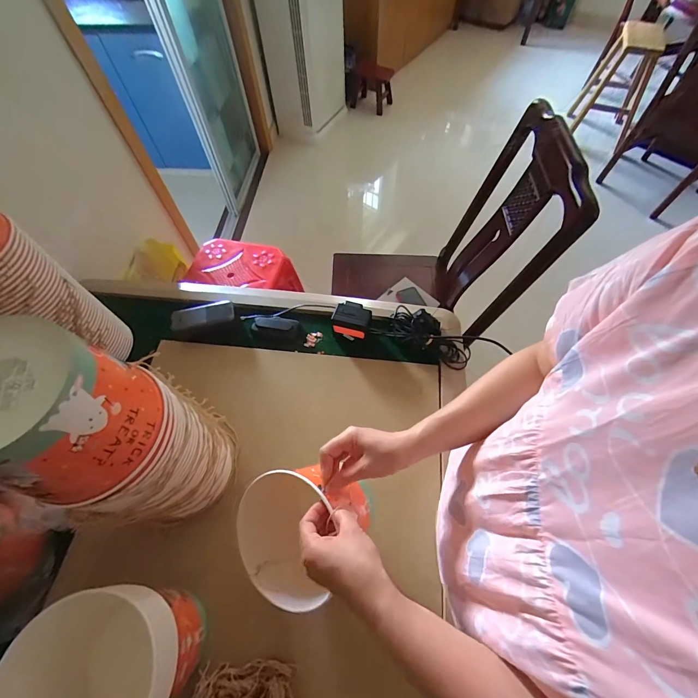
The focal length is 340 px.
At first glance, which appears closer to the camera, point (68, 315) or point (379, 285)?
point (68, 315)

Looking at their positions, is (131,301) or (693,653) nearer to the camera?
(693,653)

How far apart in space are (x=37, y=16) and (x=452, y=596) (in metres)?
1.462

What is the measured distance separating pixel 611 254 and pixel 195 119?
8.956ft

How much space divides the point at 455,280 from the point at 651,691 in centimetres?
109.0

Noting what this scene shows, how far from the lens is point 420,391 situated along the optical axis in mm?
669

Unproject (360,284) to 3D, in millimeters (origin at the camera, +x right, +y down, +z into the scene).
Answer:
(42, -241, 1269)

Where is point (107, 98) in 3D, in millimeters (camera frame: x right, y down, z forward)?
(-723, -749, 1015)

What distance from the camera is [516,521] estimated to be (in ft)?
1.034

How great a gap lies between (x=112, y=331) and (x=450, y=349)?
69.2 cm

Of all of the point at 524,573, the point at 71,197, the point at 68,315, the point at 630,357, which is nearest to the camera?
the point at 630,357

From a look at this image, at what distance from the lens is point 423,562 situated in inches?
20.81

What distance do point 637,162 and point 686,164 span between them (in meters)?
0.240

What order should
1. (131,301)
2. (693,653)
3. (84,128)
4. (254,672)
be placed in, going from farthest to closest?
(84,128) > (131,301) > (254,672) > (693,653)

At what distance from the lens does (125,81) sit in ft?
5.867

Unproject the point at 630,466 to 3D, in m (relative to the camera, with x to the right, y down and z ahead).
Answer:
(0.192, 0.080, 0.232)

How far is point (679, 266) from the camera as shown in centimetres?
22.8

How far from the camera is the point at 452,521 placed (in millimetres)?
420

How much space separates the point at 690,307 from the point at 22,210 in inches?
62.58

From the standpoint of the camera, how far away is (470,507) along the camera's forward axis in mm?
386

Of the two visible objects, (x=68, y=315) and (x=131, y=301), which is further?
(x=131, y=301)

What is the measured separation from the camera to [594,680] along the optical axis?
0.218m

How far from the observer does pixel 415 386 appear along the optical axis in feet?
2.206
